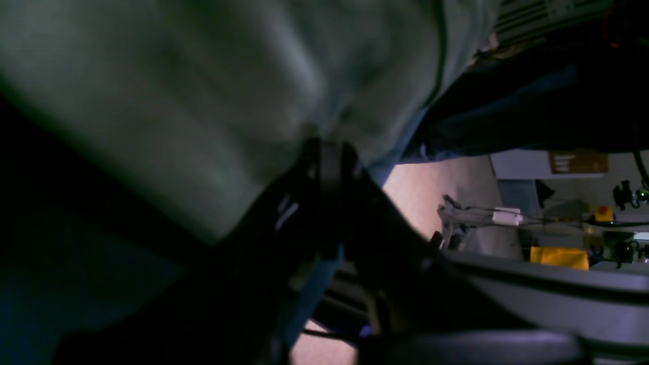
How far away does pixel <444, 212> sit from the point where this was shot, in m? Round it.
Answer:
1.92 meters
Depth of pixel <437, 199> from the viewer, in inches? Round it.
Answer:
74 inches
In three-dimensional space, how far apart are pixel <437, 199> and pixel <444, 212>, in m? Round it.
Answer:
0.12 meters
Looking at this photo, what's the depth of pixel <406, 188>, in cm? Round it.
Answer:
157 centimeters
